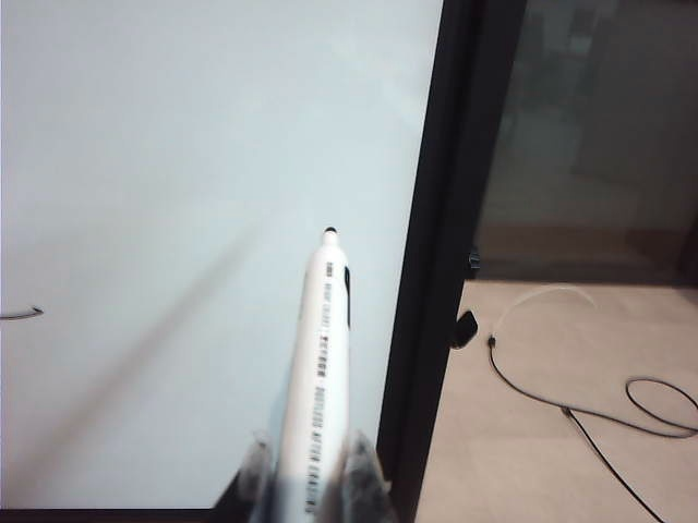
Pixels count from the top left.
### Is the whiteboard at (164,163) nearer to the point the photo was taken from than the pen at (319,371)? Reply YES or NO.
NO

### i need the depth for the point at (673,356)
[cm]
It's roughly 183.4 cm from the lens.

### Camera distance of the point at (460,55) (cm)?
About 25.0 cm.

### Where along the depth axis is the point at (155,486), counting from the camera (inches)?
Approximately 15.1 in.

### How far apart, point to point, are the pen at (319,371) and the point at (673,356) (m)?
roughly 2.114 m

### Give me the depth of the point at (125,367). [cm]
Estimated at 33.3 cm.

